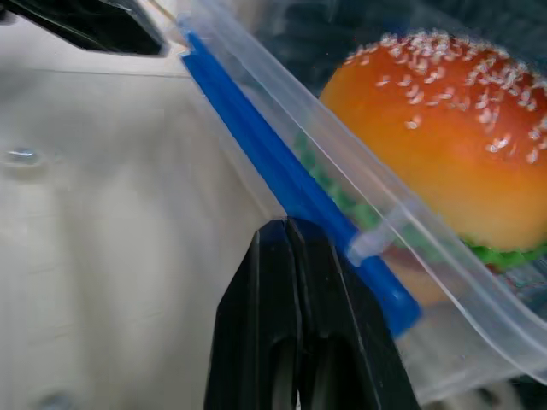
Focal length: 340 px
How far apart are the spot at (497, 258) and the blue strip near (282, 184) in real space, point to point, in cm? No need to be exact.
7 cm
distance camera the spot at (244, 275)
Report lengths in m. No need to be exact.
0.07 m
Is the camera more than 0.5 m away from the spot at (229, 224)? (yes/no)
no
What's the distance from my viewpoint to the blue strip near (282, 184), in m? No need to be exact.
0.10 m
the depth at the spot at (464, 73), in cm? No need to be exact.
10 cm
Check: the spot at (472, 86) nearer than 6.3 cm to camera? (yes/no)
no
